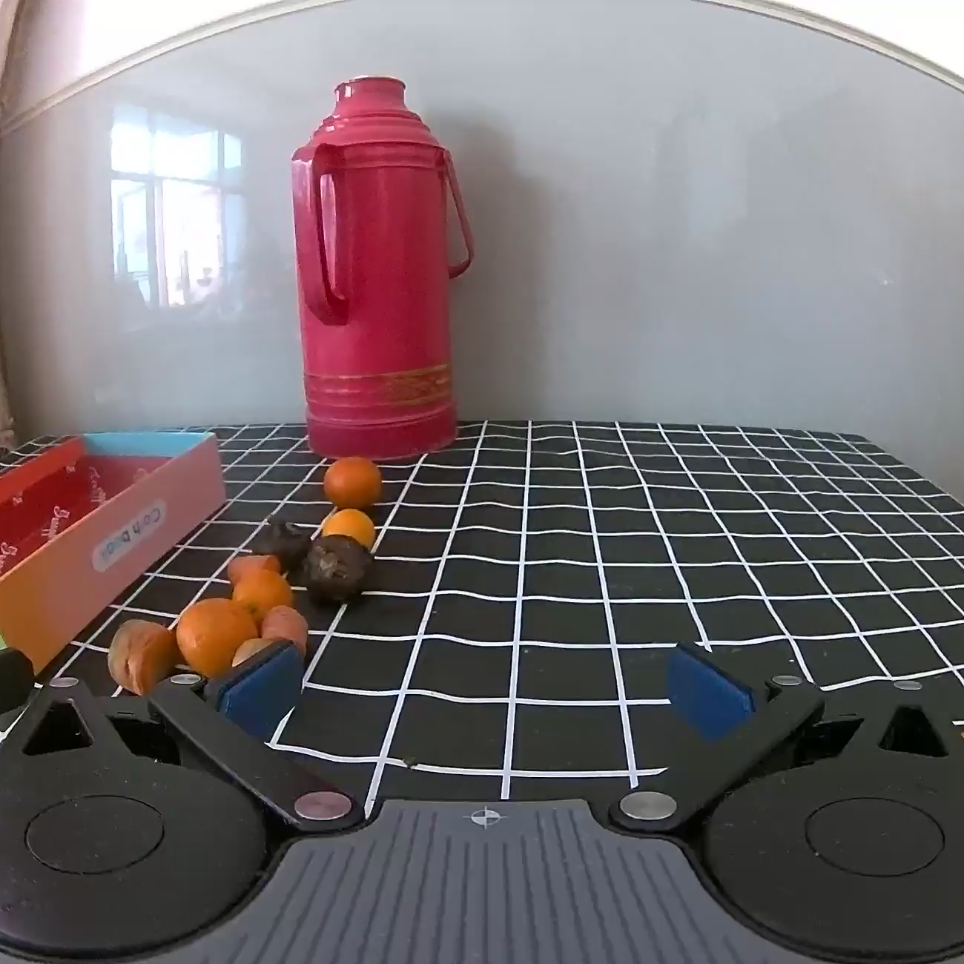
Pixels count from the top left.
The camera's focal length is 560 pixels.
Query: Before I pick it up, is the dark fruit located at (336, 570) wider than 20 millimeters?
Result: Yep.
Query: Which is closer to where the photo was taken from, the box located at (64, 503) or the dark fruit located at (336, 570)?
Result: The dark fruit.
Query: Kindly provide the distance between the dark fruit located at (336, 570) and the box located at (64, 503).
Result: 31.5 centimeters.
